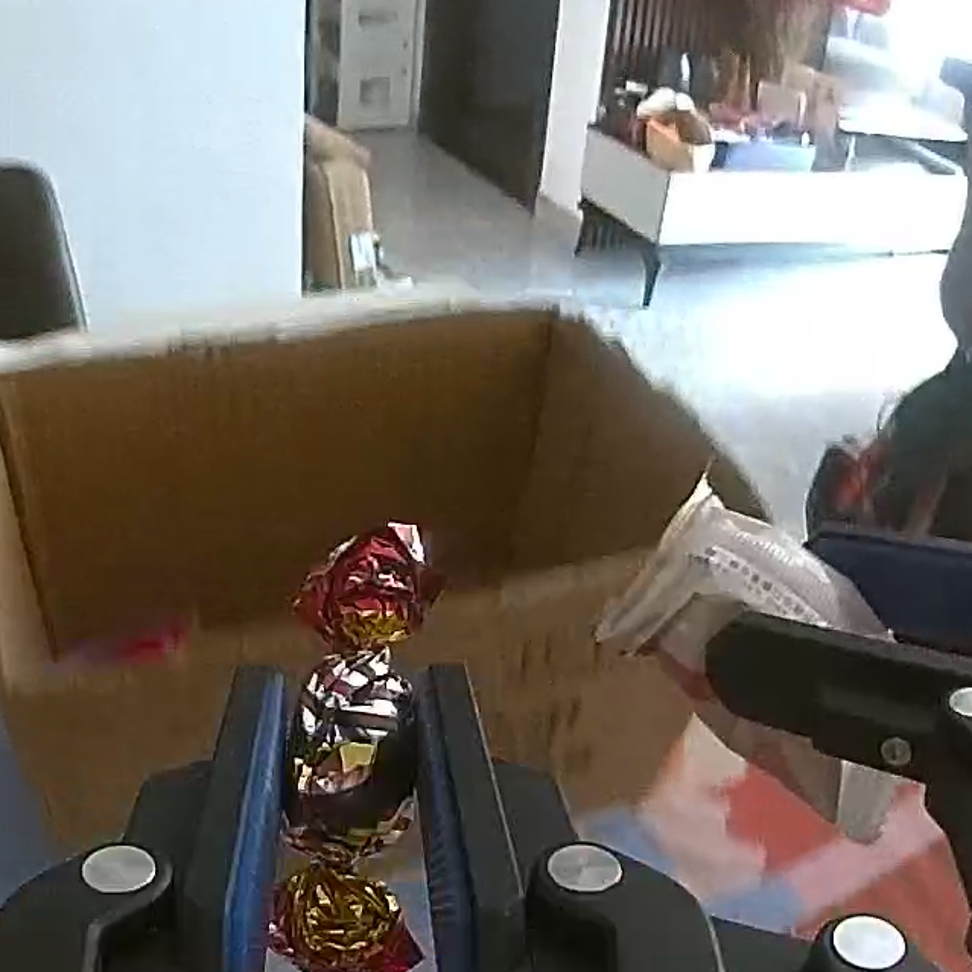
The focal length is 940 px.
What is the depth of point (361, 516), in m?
0.406
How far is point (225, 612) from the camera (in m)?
0.414
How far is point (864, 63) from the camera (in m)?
2.562
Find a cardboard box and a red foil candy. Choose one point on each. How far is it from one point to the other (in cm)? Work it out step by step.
Cardboard box: pixel (177, 482), depth ≈ 36.4 cm
Red foil candy: pixel (362, 600), depth ≈ 13.0 cm
Difference across the image ≈ 7.0 cm
Depth difference = 36.4 - 13.0 = 23.4 cm
Total distance = √(difference across the image² + depth difference²) = √(7.0² + 23.4²) = 24.4 cm
